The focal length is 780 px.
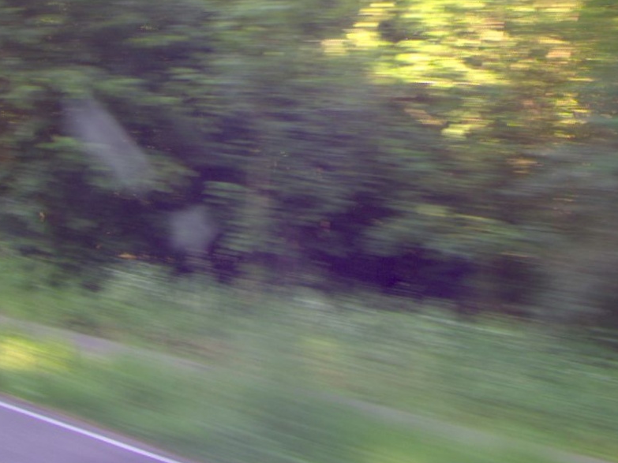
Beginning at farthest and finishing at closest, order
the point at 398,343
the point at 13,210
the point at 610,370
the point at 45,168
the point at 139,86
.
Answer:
the point at 13,210 → the point at 45,168 → the point at 139,86 → the point at 398,343 → the point at 610,370

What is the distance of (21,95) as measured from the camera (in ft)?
38.7

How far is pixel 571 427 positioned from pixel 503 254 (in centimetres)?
402

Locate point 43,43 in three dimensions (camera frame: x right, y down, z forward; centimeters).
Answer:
(-453, -307, 1315)

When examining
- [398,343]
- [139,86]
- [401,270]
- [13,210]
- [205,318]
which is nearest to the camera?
[398,343]

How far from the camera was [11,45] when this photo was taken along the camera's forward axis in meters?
12.5

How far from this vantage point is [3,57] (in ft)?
42.3

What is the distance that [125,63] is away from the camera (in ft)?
46.2

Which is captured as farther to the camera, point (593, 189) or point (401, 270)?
point (401, 270)

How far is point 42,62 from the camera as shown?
509 inches

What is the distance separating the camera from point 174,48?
41.4 feet

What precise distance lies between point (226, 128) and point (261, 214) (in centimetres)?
355

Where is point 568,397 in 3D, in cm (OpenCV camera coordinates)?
(275, 171, 837)

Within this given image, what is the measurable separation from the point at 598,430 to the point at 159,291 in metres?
6.78

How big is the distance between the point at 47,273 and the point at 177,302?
4014 millimetres

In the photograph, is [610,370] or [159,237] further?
[159,237]

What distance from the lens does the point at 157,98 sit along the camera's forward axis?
12.6 metres

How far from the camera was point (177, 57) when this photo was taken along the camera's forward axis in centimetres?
1337

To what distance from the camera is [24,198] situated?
13839mm

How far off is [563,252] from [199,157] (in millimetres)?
6607

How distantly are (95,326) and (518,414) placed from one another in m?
6.08

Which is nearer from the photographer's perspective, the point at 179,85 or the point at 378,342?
the point at 378,342

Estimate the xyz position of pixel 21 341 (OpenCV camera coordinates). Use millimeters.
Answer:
(-3046, 1131, 8137)
